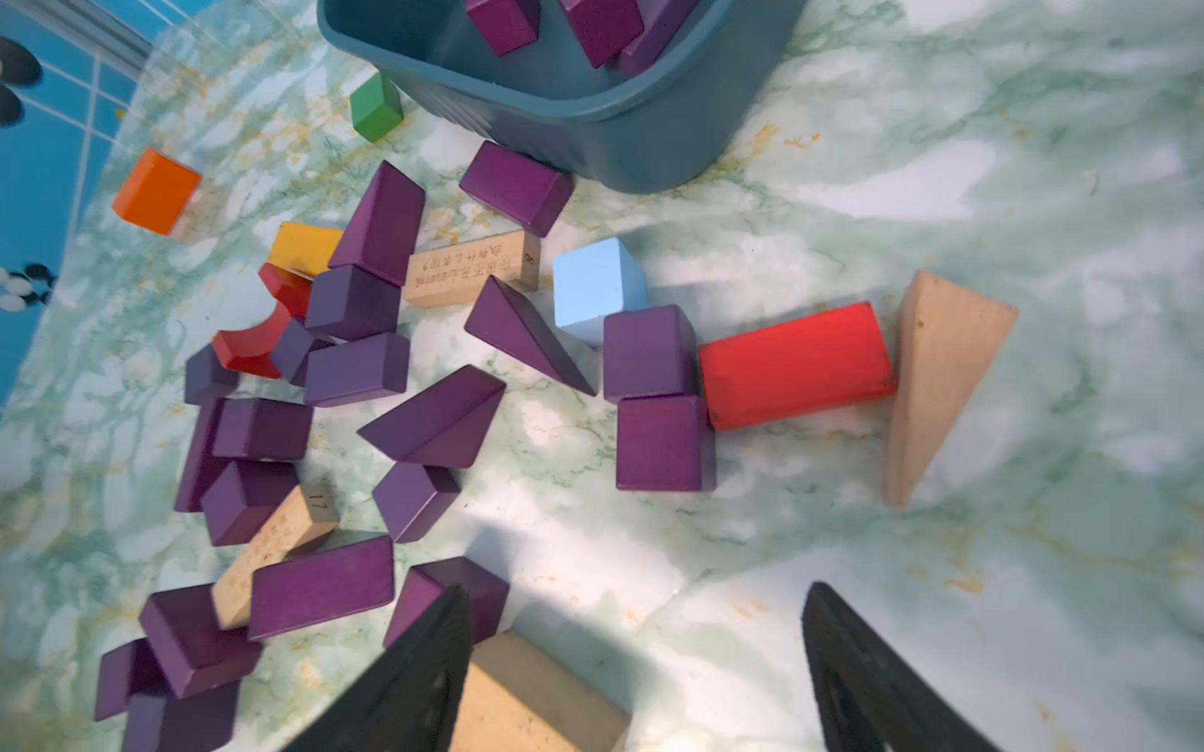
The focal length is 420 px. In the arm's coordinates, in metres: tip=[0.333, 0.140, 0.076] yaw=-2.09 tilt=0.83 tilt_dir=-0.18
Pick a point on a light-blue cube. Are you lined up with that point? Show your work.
Light-blue cube: at (599, 286)
Going straight down, the gripper lands at: (688, 570)
Gap right in the picture: about -0.024 m
Gap up in the picture: about 0.097 m
Picture right, in the arm's axes = (cos(yaw), sin(yaw)) = (cos(-2.09), sin(-2.09)) = (-0.496, -0.868)
Picture up, in the arm's axes = (-sin(yaw), cos(yaw)) = (0.868, -0.496)
Move = gap right * picture right + gap up * picture up = -0.024 * (-0.496, -0.868) + 0.097 * (0.868, -0.496) = (0.096, -0.027) m
Target = tip + move = (0.333, 0.140) + (0.096, -0.027) = (0.429, 0.113) m
Length of the move = sqrt(0.096^2 + (-0.027)^2) = 0.100 m
Lined up (within 0.02 m)? 0.100 >= 0.02, so no
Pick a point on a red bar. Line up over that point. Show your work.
Red bar: at (795, 364)
Going straight down, the gripper lands at: (688, 570)
Gap right in the picture: about 0.043 m
Gap up in the picture: about 0.065 m
Picture right, in the arm's axes = (cos(yaw), sin(yaw)) = (cos(-2.09), sin(-2.09)) = (-0.496, -0.868)
Picture up, in the arm's axes = (-sin(yaw), cos(yaw)) = (0.868, -0.496)
Move = gap right * picture right + gap up * picture up = 0.043 * (-0.496, -0.868) + 0.065 * (0.868, -0.496) = (0.035, -0.070) m
Target = tip + move = (0.333, 0.140) + (0.035, -0.070) = (0.368, 0.070) m
Length of the move = sqrt(0.035^2 + (-0.070)^2) = 0.078 m
Lined up already (within 0.02 m)? 0.078 >= 0.02, so no
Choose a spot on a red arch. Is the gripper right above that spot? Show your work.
Red arch: at (255, 351)
Going straight down, the gripper lands at: (688, 570)
Gap right in the picture: about -0.253 m
Gap up in the picture: about 0.101 m
Picture right, in the arm's axes = (cos(yaw), sin(yaw)) = (cos(-2.09), sin(-2.09)) = (-0.496, -0.868)
Picture up, in the arm's axes = (-sin(yaw), cos(yaw)) = (0.868, -0.496)
Move = gap right * picture right + gap up * picture up = -0.253 * (-0.496, -0.868) + 0.101 * (0.868, -0.496) = (0.213, 0.170) m
Target = tip + move = (0.333, 0.140) + (0.213, 0.170) = (0.546, 0.310) m
Length of the move = sqrt(0.213^2 + 0.170^2) = 0.273 m
Lined up (within 0.02 m)? 0.273 >= 0.02, so no
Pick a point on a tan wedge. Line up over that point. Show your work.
Tan wedge: at (938, 370)
Going straight down, the gripper lands at: (688, 570)
Gap right in the picture: about 0.079 m
Gap up in the picture: about 0.055 m
Picture right, in the arm's axes = (cos(yaw), sin(yaw)) = (cos(-2.09), sin(-2.09)) = (-0.496, -0.868)
Picture up, in the arm's axes = (-sin(yaw), cos(yaw)) = (0.868, -0.496)
Move = gap right * picture right + gap up * picture up = 0.079 * (-0.496, -0.868) + 0.055 * (0.868, -0.496) = (0.009, -0.096) m
Target = tip + move = (0.333, 0.140) + (0.009, -0.096) = (0.342, 0.044) m
Length of the move = sqrt(0.009^2 + (-0.096)^2) = 0.096 m
Lined up already (within 0.02 m)? 0.096 >= 0.02, so no
